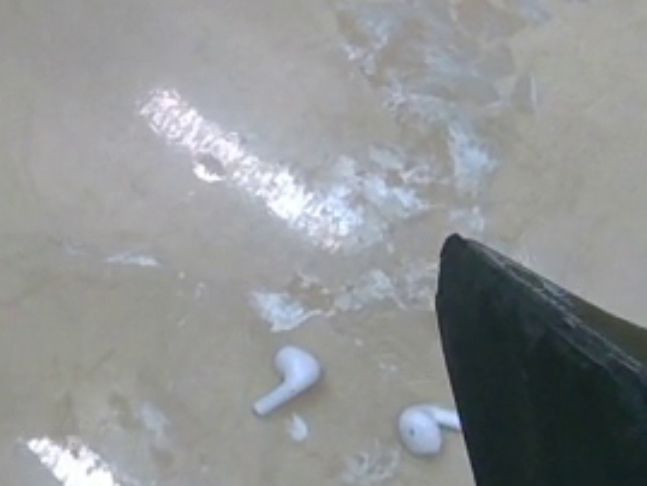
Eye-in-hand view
pixel (280, 128) depth (from camera):
42.1 cm
pixel (99, 174) depth (from camera):
42.7 cm
pixel (248, 49) depth (from camera):
43.3 cm
pixel (491, 398) depth (from camera):
12.9 cm
pixel (186, 241) depth (from camera):
41.3 cm
